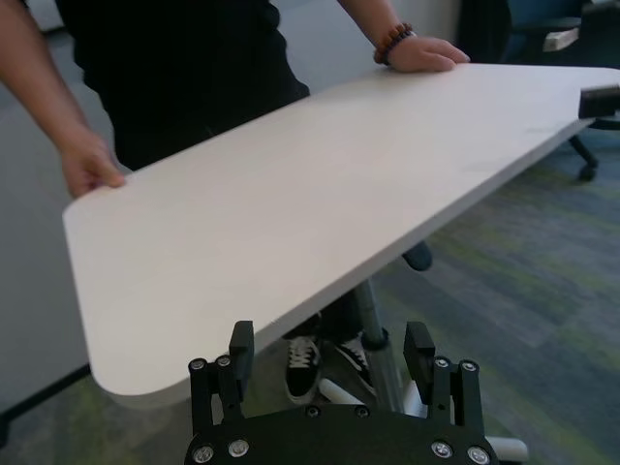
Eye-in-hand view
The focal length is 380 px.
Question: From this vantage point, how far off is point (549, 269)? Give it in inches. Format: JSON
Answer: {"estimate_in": 47.1}

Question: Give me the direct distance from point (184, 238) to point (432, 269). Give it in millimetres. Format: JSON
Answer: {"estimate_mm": 1137}

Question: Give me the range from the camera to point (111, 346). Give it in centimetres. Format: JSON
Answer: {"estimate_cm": 24.8}

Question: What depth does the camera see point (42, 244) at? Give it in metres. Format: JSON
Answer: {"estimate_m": 1.139}

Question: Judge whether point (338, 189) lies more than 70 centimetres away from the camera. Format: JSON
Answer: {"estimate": false}

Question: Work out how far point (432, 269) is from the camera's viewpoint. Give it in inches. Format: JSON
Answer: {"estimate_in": 52.4}

